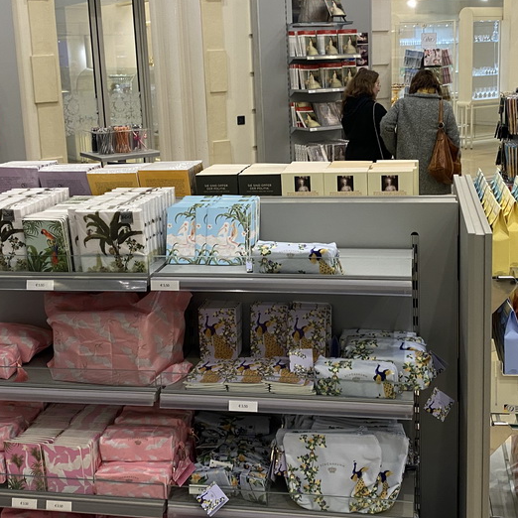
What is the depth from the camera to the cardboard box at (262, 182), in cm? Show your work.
Edges: (238, 179), (281, 179)
Actual size across the view: about 15.6 cm
Size in the image = 281 - 238 = 43 px
Focal length: about 720 px
Depth = focal length * actual size / size in the image = 720 * 15.6 / 43 = 261.2 cm
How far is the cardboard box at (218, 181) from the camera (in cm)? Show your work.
Edges: (195, 193), (246, 164)
Actual size across the view: about 21.3 cm
Size in the image = sqrt((246 - 195)^2 + (193 - 164)^2) = 59 px
Depth = focal length * actual size / size in the image = 720 * 21.3 / 59 = 259.9 cm
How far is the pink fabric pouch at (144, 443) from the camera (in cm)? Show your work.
Edges: (99, 443), (180, 443)
Actual size across the view: about 26.8 cm
Size in the image = 180 - 99 = 81 px
Depth = focal length * actual size / size in the image = 720 * 26.8 / 81 = 238.2 cm
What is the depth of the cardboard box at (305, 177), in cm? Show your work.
Edges: (281, 179), (324, 179)
Actual size across the view: about 15.4 cm
Size in the image = 324 - 281 = 43 px
Depth = focal length * actual size / size in the image = 720 * 15.4 / 43 = 257.9 cm
